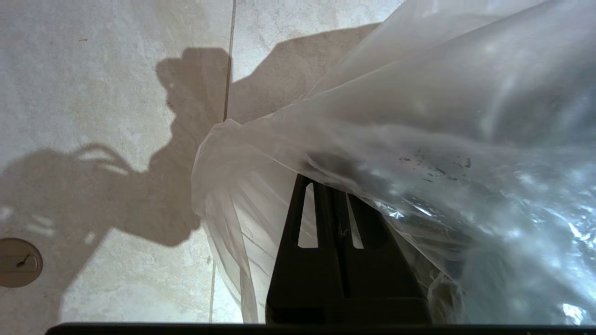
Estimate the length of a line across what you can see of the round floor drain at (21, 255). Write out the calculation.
Physical size ≈ 5.6 cm
Edges: (21, 239), (21, 286)
Apparent size = 286 - 239 = 47 px
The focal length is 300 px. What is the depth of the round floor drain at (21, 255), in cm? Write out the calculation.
Distance = focal length × physical size / apparent size = 300 × 5.6 / 47 = 35.7 cm
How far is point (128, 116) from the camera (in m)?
0.342
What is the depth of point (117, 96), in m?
0.337
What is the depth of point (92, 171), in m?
0.345
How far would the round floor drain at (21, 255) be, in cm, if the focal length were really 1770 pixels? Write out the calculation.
Distance = focal length × physical size / apparent size = 1770 × 5.6 / 47 = 210.9 cm
